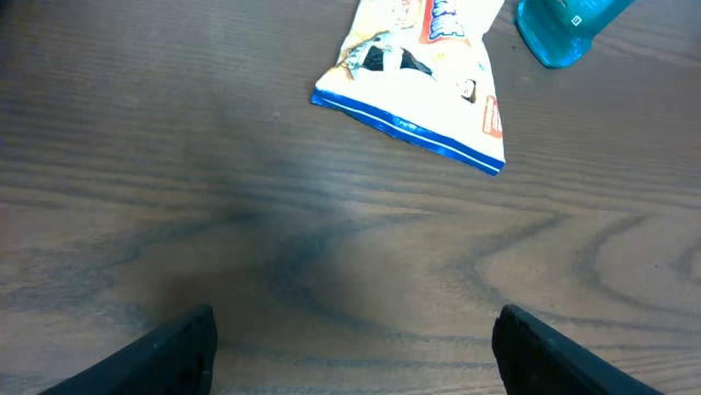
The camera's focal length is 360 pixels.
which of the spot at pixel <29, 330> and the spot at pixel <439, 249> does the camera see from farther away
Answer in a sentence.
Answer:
I think the spot at pixel <439, 249>.
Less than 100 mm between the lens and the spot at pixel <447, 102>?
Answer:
nope
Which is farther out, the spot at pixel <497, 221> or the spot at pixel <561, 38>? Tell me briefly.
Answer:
the spot at pixel <561, 38>
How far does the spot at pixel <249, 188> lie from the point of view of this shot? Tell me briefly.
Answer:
Close to 199 mm.
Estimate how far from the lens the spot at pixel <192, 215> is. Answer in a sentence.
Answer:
That's 185 mm.
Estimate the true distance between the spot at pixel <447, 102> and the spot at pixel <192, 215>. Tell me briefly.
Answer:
Estimated: 167 mm.
